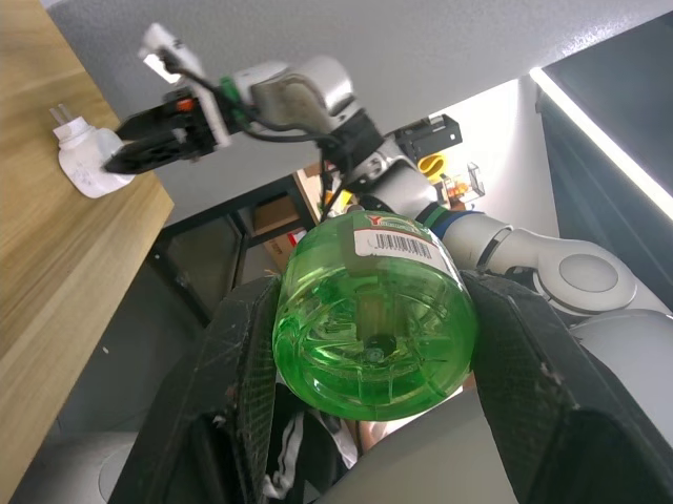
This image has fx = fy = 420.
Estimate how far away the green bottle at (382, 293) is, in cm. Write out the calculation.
Real size ≈ 4.6 cm
Opposite edges: (358, 419), (397, 215)
Size in the image = √((397 − 358)² + (419 − 215)²) = 208 px
Distance = focal length × real size / size in the image = 420 × 4.6 / 208 = 9.3 cm
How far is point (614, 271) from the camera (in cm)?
29.0
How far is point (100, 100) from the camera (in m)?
0.494
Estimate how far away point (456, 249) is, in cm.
35.7
